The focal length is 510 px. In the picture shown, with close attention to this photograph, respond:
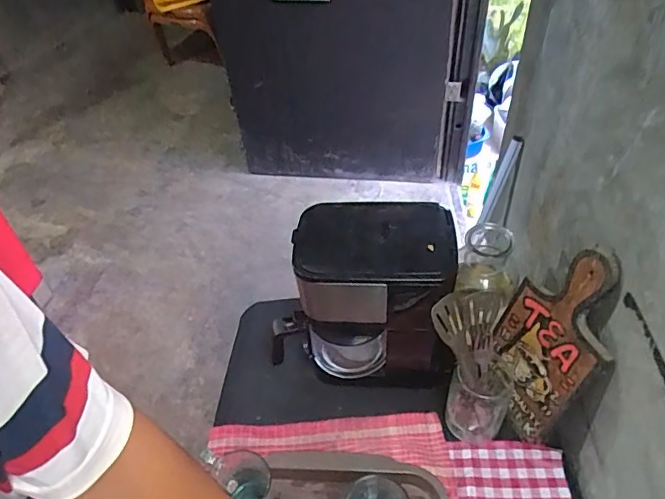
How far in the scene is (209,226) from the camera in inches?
81.96

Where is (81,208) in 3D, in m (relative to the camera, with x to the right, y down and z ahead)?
(-1.103, -0.181, 2.238)

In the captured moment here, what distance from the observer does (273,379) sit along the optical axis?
780 millimetres

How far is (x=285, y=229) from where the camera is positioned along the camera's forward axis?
2.026m

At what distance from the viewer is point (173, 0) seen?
2.520 meters

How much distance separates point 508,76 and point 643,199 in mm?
2378

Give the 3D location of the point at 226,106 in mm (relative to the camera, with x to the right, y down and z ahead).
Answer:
(-537, -720, 2575)

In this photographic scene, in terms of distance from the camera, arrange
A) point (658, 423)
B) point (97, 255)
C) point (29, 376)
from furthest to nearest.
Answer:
point (97, 255)
point (658, 423)
point (29, 376)

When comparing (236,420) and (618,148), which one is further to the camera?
(236,420)

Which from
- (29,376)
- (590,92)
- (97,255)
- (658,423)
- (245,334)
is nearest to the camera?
(29,376)

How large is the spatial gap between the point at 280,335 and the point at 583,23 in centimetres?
56.4

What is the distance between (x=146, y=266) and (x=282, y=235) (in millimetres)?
540

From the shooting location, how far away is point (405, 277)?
0.577m

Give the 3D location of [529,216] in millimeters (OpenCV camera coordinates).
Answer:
(329, -55, 849)

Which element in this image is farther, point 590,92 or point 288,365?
point 288,365

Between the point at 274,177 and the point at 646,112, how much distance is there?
1859 mm

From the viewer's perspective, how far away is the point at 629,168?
0.531m

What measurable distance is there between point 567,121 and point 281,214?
1491 mm

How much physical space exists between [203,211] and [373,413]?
1.596 metres

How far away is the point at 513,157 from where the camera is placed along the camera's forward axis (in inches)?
35.66

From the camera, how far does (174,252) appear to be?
201.2cm

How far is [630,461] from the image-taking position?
1.811 feet

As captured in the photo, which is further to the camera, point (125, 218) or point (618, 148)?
point (125, 218)
